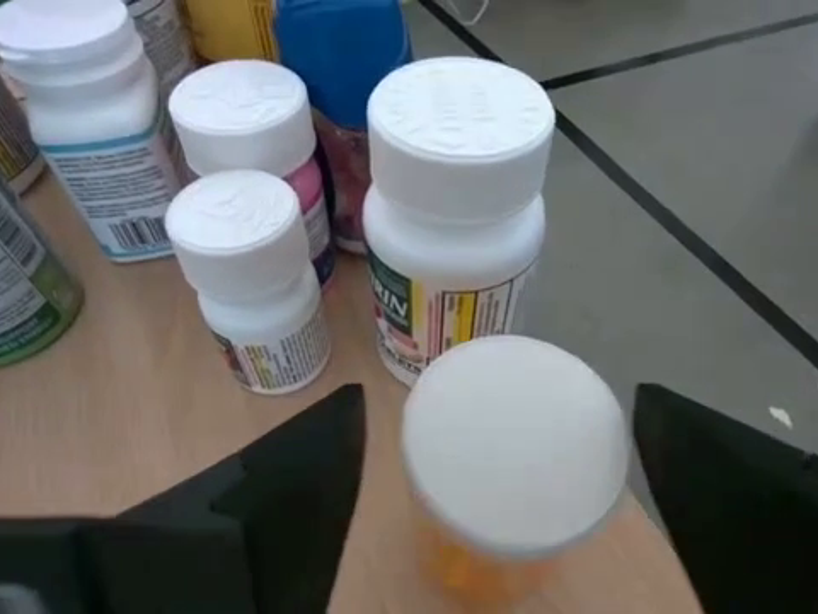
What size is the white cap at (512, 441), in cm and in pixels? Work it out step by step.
Real size: about 4.4 cm
Opposite edges: (433, 362), (597, 526)
Size in pixels = sqrt((597 - 433)^2 + (526 - 362)^2) = 232 px
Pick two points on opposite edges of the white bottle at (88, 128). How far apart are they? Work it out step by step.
Real size: about 3.8 cm
Opposite edges: (42, 149), (159, 97)
Size in pixels = sqrt((159 - 42)^2 + (149 - 97)^2) = 128 px
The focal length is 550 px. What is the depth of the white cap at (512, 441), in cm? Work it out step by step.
Distance = focal length * real size / size in pixels = 550 * 4.4 / 232 = 10.4 cm
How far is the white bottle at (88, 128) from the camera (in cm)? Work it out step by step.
Distance = focal length * real size / size in pixels = 550 * 3.8 / 128 = 16.3 cm
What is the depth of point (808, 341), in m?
1.423
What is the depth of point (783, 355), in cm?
139.2
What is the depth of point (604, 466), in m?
0.103
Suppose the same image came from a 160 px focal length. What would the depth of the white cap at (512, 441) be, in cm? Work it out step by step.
Distance = focal length * real size / size in pixels = 160 * 4.4 / 232 = 3.0 cm
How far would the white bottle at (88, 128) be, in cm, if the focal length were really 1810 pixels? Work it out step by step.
Distance = focal length * real size / size in pixels = 1810 * 3.8 / 128 = 53.7 cm
